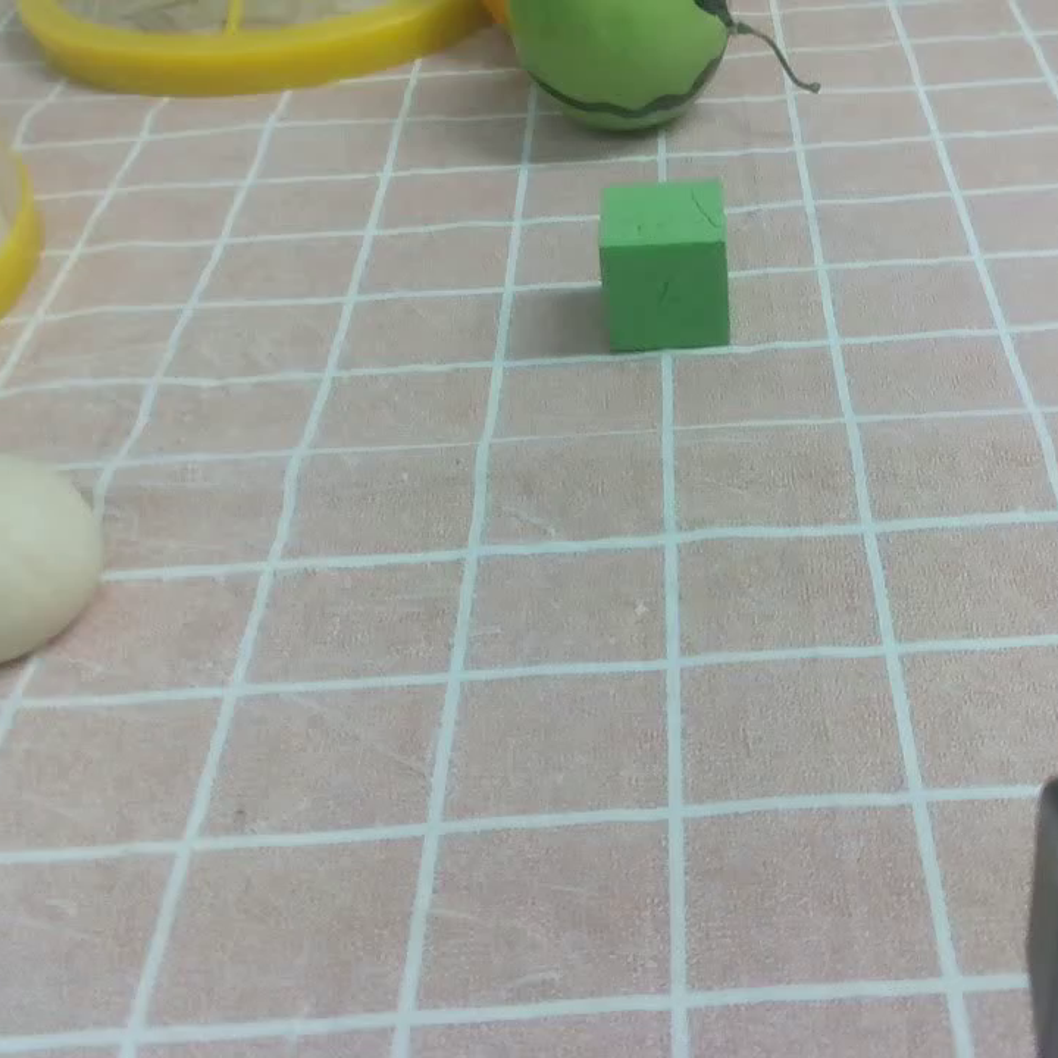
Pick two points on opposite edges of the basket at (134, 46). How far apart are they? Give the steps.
Physical size ≈ 15.9 cm
Edge pixels: (43, 48), (445, 48)
Size in the image = 445 − 43 = 402 px
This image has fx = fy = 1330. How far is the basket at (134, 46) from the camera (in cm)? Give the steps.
Depth = focal length × physical size / size in the image = 1330 × 15.9 / 402 = 52.6 cm
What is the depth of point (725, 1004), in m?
0.238
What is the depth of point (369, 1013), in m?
0.240
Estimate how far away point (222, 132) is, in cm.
49.4
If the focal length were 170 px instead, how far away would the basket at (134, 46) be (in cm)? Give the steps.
Depth = focal length × physical size / size in the image = 170 × 15.9 / 402 = 6.7 cm
